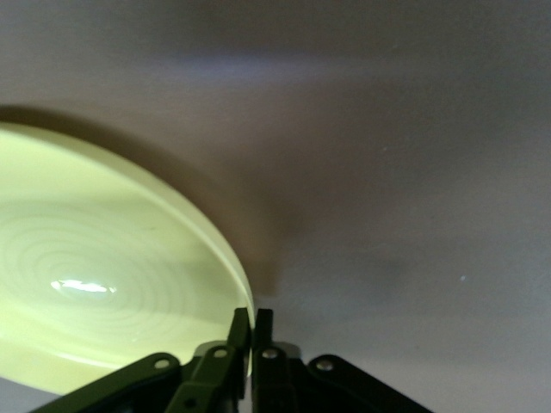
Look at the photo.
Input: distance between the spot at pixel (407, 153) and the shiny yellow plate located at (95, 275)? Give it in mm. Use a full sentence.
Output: The spot at pixel (407, 153) and the shiny yellow plate located at (95, 275) sit about 147 millimeters from each other.
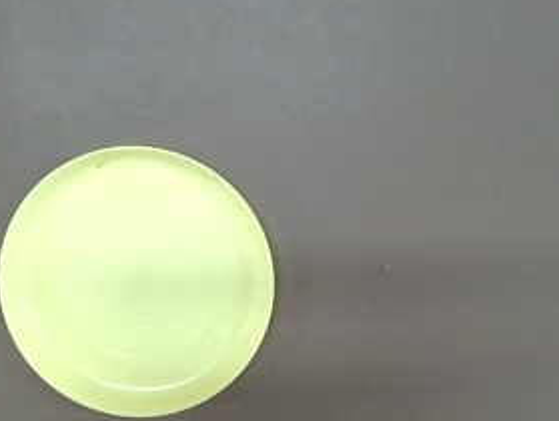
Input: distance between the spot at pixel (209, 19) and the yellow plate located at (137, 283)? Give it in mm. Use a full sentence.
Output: The spot at pixel (209, 19) and the yellow plate located at (137, 283) sit about 182 millimeters from each other.
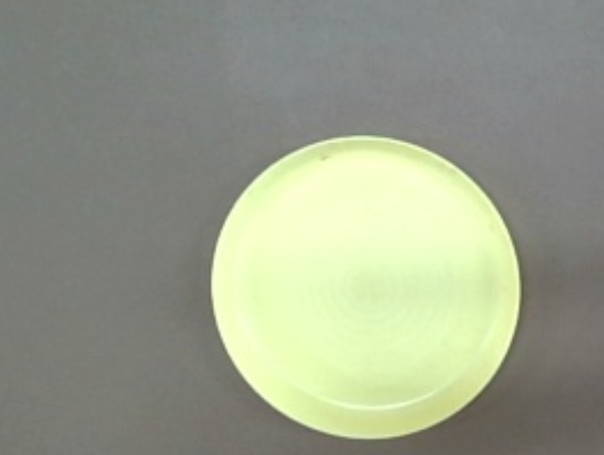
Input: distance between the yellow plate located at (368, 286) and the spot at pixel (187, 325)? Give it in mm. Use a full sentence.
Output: The yellow plate located at (368, 286) and the spot at pixel (187, 325) sit about 118 millimeters from each other.
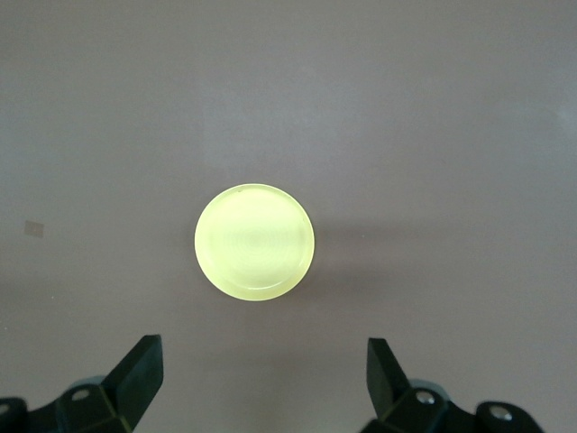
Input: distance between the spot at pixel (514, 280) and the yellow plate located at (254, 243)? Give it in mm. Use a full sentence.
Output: The spot at pixel (514, 280) and the yellow plate located at (254, 243) sit about 429 millimeters from each other.
